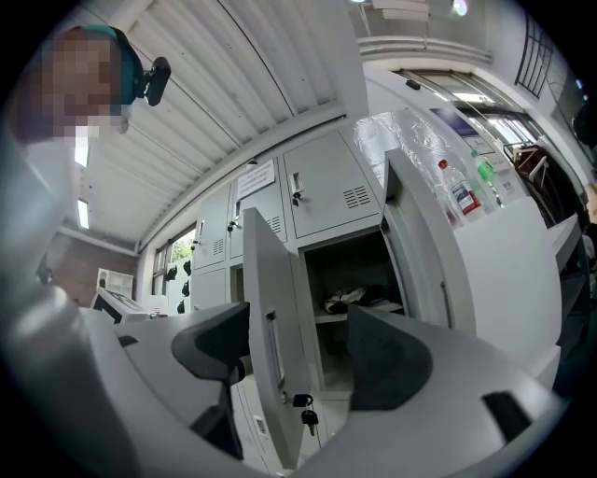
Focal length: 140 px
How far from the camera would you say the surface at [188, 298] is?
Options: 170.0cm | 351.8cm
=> 170.0cm
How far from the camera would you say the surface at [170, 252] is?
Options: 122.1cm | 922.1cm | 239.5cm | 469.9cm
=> 239.5cm
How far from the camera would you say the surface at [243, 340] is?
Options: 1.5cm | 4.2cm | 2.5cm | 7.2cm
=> 7.2cm
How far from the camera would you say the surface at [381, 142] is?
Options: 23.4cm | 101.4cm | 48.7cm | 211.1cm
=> 48.7cm
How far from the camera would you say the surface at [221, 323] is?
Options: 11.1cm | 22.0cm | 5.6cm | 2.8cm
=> 5.6cm
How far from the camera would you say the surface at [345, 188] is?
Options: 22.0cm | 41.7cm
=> 41.7cm
